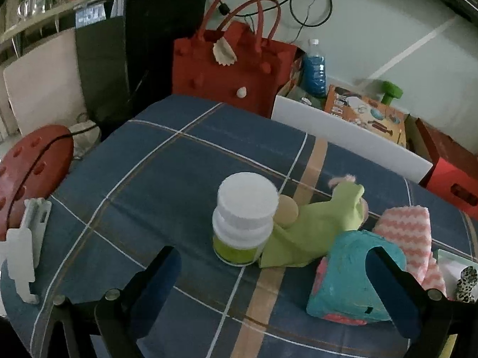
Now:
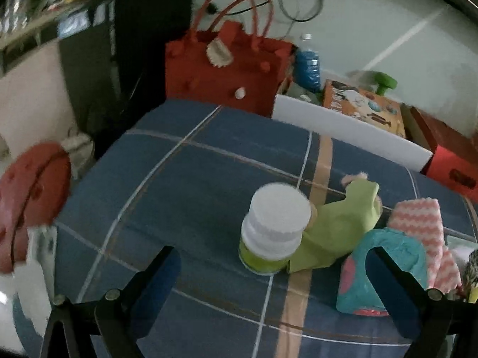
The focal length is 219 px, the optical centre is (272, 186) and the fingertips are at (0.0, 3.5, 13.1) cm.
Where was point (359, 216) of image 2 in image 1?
[339, 218]
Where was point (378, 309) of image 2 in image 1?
[347, 316]
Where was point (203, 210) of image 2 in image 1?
[186, 198]
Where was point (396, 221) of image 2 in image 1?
[382, 228]
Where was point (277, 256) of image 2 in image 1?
[244, 245]
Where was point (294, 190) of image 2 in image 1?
[267, 180]
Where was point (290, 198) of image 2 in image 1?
[258, 185]
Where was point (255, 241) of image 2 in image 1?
[222, 227]
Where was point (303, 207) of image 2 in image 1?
[271, 194]
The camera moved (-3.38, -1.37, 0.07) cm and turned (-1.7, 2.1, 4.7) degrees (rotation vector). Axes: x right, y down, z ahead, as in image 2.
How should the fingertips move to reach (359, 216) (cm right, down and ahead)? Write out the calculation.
In image 1: (339, 218)
Lens distortion: too large to triangulate
Depth by eye ≈ 25.6 cm
Right of the camera ≈ 10.9 cm
Down from the camera ≈ 3.8 cm
Offset = (right, down, depth) - fingertips = (10.9, 3.8, 25.6) - (0.0, 3.5, 13.1) = (10.9, 0.3, 12.5) cm
Between the fingers? no
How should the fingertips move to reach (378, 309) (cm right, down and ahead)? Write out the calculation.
In image 1: (347, 316)
Lens distortion: too large to triangulate
Depth by eye ≈ 17.0 cm
Right of the camera ≈ 10.4 cm
Down from the camera ≈ 12.0 cm
Offset = (right, down, depth) - fingertips = (10.4, 12.0, 17.0) - (0.0, 3.5, 13.1) = (10.4, 8.5, 3.9) cm
Between the fingers? no
